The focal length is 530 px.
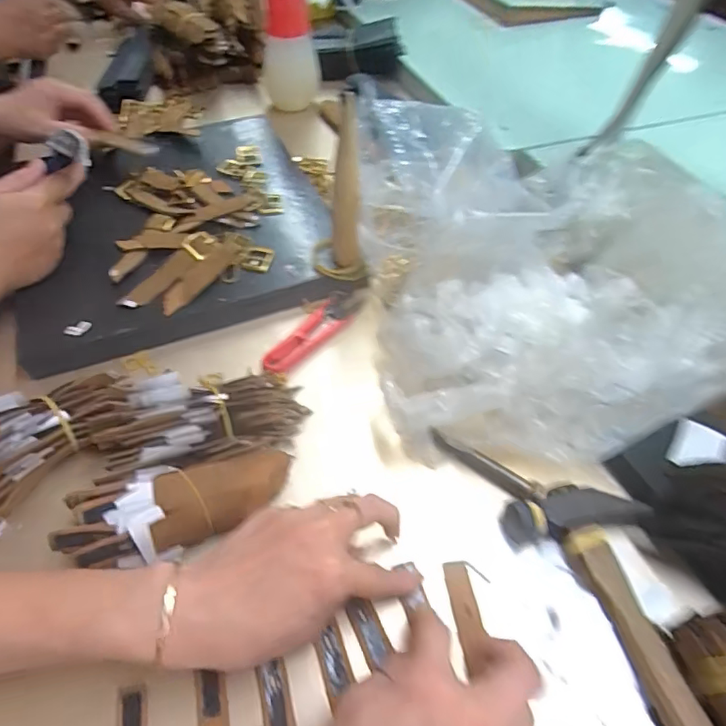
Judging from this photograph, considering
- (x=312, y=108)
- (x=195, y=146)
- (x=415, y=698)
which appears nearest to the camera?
(x=415, y=698)

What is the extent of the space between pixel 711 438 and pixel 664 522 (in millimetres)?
83

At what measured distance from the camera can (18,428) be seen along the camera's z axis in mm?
341

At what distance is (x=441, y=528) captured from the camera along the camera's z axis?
36.6 cm

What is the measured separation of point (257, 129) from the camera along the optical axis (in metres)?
0.593

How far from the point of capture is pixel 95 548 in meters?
0.307

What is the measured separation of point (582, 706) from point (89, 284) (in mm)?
454

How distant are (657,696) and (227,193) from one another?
0.505 meters

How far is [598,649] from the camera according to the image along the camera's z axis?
1.046 ft

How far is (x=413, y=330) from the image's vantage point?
0.397 m

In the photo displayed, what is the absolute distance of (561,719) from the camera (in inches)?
11.79

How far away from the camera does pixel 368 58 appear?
69.8cm

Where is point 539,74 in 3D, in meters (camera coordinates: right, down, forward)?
(0.274, -0.458, 0.834)

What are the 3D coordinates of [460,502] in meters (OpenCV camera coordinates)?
(0.065, 0.095, 0.376)

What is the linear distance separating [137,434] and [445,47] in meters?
0.734

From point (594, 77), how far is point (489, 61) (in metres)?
0.171

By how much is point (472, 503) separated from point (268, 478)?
141 millimetres

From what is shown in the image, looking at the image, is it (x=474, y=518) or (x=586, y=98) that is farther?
(x=586, y=98)

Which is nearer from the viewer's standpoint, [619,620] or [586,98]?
[619,620]

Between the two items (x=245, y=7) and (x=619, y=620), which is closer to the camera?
(x=619, y=620)

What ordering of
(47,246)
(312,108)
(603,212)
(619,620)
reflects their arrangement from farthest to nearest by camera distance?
(312,108), (603,212), (47,246), (619,620)

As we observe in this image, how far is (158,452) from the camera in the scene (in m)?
0.341

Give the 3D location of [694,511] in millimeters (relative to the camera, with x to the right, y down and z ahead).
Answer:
(192, 86, 335)
